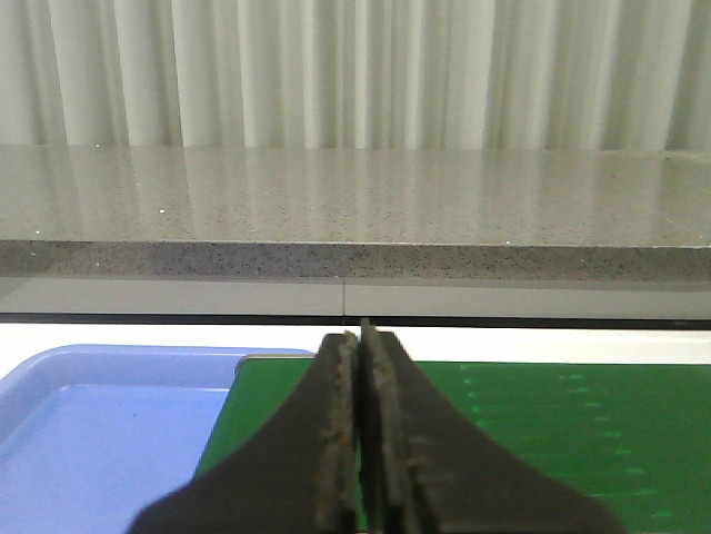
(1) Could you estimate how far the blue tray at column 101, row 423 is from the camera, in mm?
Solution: Its depth is about 433 mm.
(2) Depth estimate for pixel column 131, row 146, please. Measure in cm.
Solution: 114.3 cm or so.
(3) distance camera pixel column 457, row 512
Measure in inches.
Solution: Somewhere near 2.3 in.
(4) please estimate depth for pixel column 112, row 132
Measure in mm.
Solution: 1165 mm or so.
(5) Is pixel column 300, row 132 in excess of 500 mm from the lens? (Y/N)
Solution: Y
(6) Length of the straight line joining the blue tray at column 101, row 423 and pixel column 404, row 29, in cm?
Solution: Roughly 87.3 cm.
